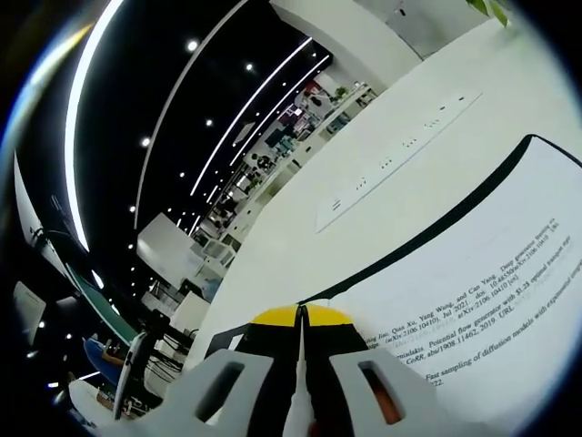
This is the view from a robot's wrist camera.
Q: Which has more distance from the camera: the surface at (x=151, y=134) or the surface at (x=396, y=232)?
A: The surface at (x=151, y=134).
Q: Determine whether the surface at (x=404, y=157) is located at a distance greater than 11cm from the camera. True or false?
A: True.
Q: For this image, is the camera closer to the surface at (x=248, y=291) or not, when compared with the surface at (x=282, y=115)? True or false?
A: True.
